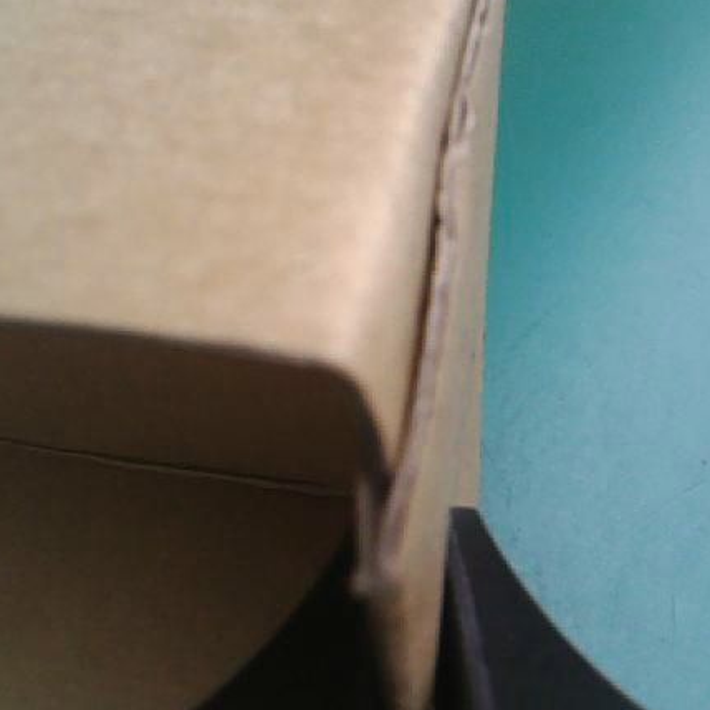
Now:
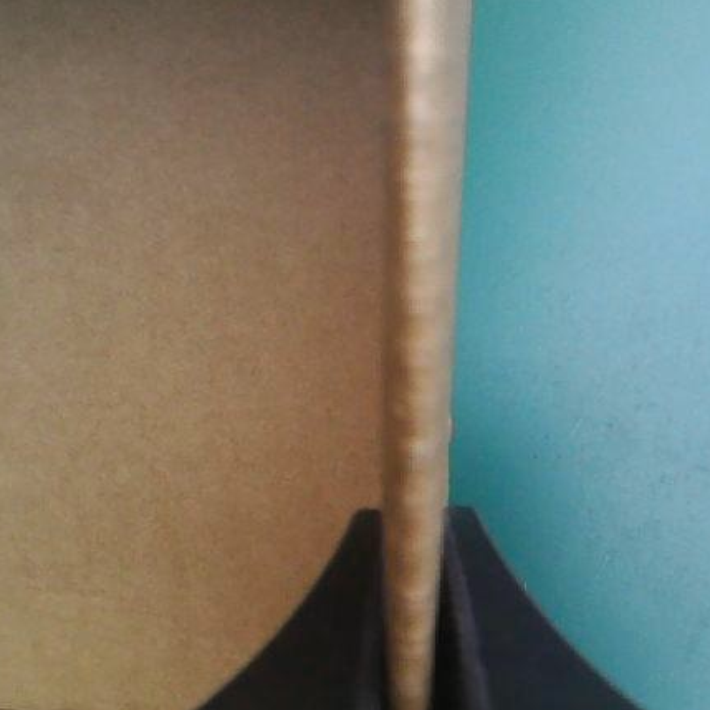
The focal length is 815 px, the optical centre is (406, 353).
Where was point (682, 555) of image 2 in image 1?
out of view
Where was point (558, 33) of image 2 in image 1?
out of view
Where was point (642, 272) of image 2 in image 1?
out of view
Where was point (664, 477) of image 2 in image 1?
out of view
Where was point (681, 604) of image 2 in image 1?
out of view
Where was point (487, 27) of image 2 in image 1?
[689, 56]
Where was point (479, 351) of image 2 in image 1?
[640, 337]
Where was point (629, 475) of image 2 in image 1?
out of view
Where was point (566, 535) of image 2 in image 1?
out of view
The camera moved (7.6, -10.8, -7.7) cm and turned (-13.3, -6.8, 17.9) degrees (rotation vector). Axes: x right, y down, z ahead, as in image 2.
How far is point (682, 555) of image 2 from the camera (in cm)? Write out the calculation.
Same point in image 1: out of view, so can't triangulate
Estimated depth: about 32.5 cm
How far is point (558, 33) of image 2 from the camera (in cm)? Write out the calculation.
Same point in image 1: out of view, so can't triangulate
Estimated depth: about 40.6 cm
